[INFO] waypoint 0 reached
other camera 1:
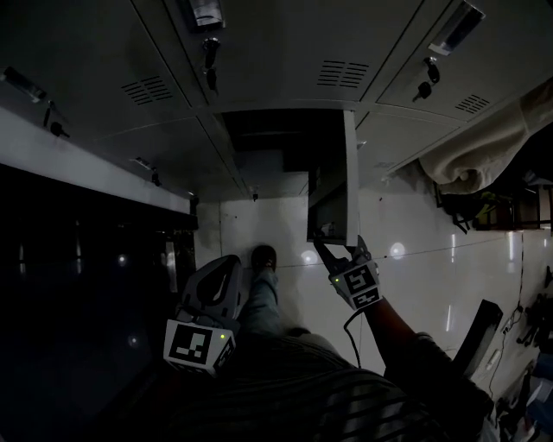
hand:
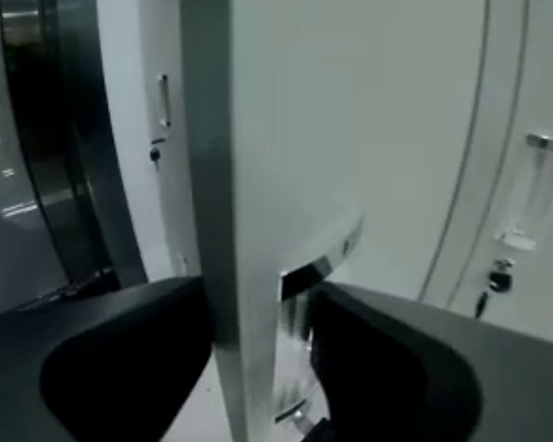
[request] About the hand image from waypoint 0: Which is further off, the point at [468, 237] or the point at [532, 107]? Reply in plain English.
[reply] The point at [468, 237], by depth.
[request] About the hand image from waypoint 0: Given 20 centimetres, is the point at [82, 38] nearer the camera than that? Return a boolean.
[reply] false
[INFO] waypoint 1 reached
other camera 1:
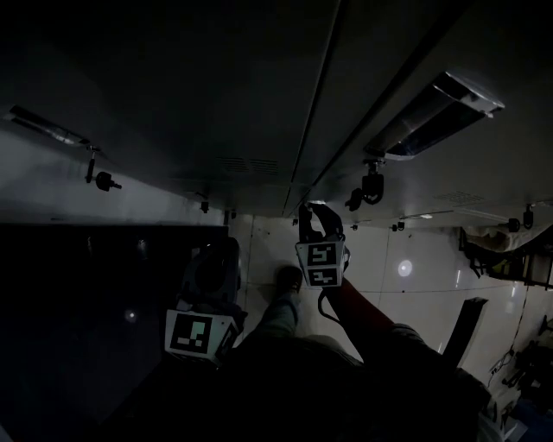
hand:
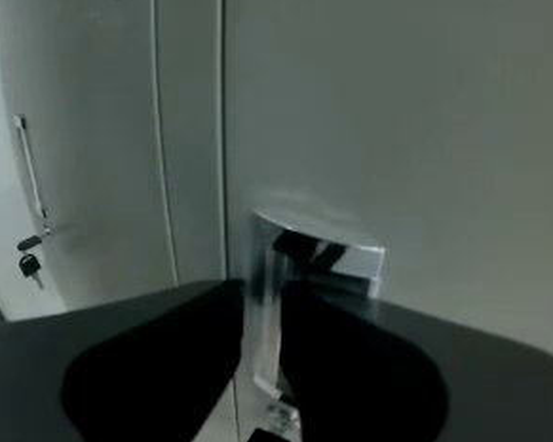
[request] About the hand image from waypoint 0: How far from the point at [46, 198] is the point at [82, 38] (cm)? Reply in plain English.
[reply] My estimate is 37.6 centimetres.
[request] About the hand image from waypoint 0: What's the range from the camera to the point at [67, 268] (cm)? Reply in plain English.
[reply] It's 67.1 centimetres away.
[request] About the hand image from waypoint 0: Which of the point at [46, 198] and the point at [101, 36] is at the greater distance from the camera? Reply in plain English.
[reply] I think the point at [46, 198].
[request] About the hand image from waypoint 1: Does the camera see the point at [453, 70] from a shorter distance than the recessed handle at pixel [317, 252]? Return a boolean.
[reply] true
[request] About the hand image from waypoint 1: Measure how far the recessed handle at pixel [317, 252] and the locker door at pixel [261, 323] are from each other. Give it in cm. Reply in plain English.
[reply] Straight line: 4.7 centimetres.
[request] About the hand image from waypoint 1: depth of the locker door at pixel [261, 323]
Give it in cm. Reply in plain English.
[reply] About 12.7 centimetres from the camera.
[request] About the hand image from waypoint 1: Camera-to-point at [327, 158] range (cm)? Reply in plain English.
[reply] It's roughly 7.0 centimetres from the lens.
